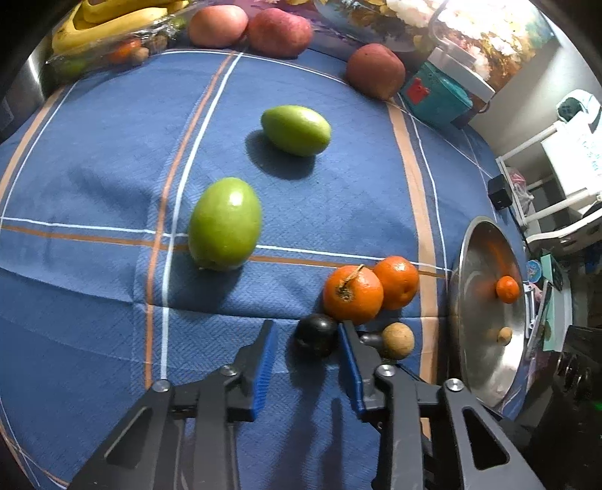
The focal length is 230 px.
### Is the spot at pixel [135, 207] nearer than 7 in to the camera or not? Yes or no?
yes

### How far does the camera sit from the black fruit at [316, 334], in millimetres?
about 117 mm

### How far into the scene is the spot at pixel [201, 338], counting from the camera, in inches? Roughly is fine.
about 4 in

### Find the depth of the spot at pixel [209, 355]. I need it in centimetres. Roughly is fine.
about 11 cm

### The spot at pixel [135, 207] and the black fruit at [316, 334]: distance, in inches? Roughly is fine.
about 5 in

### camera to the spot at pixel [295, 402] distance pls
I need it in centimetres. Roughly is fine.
about 12 cm

